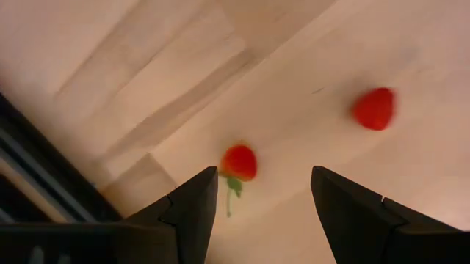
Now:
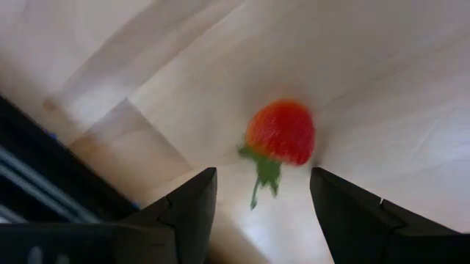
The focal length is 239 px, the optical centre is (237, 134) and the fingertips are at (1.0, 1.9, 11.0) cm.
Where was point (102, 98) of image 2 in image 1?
[131, 155]
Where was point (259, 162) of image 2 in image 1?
[228, 178]
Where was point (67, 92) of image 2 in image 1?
[109, 154]
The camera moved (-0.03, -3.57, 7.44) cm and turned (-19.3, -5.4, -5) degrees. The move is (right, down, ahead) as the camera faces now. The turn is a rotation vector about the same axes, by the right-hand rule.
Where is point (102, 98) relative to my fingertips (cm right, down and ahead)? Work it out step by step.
Same point in image 1: (131, 155)
Lens distortion: small
Corrected for the turn = (131, 155) rotated by (19.3, 5.4, 5) degrees = (156, 65)
Disparity in x = 156 - 102 = 54 px
Pixels from centre = 156 - 237 = -81 px
Depth = (focal length * move right - pixels from centre * move ahead) / disparity = (239 * (-0.03) - (-81) * 7.44) / 54 = (-7.17 - (-602.64)) / 54 = 595.47 / 54 = 11.0 cm
Right of the camera = (x - centre x) * depth / focal length = (102 - 237) * 11.0 / 239 = -6.2 cm
Down from the camera = (y - centre y) * depth / focal length = (98 - 134) * 11.0 / 239 = -1.7 cm
From the fingertips = (right, down, depth) - fingertips = (-6.2, -1.7, 11.0) - (1.0, 1.9, 11.0) = (-7.2, -3.6, 0.0) cm
Between the fingers? no
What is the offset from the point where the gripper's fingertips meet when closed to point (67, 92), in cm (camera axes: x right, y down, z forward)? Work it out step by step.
Same point in image 1: (109, 154)
Lens distortion: small
Corrected for the turn = (109, 154) rotated by (19.3, 5.4, 5) degrees = (135, 63)
Disparity in x = 135 - 67 = 68 px
Pixels from centre = 135 - 237 = -102 px
Depth = (focal length * move right - pixels from centre * move ahead) / disparity = (239 * (-0.03) - (-102) * 7.44) / 68 = (-7.17 - (-758.88)) / 68 = 751.71 / 68 = 11.1 cm
Right of the camera = (x - centre x) * depth / focal length = (67 - 237) * 11.1 / 239 = -7.9 cm
Down from the camera = (y - centre y) * depth / focal length = (92 - 134) * 11.1 / 239 = -2.0 cm
From the fingertips = (right, down, depth) - fingertips = (-7.9, -2.0, 11.1) - (1.0, 1.9, 11.0) = (-8.9, -3.9, 0.1) cm
Between the fingers? no
